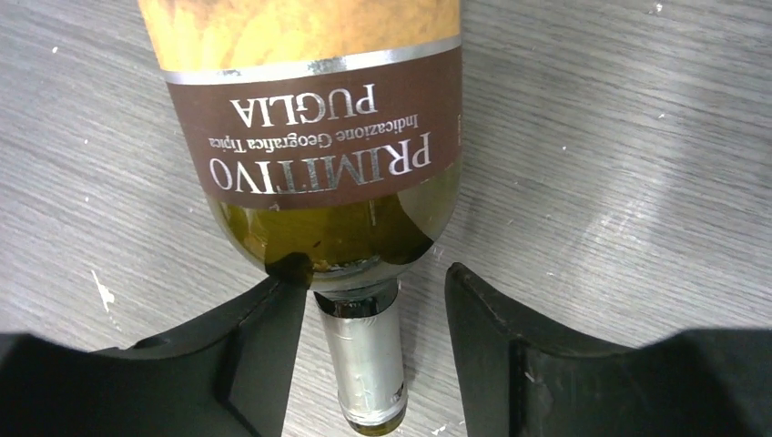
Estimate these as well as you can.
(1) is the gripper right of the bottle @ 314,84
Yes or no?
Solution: Yes
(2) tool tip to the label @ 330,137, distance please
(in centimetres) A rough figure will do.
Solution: 8 centimetres
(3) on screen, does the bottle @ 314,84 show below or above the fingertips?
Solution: Above
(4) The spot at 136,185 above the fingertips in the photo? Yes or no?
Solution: Yes
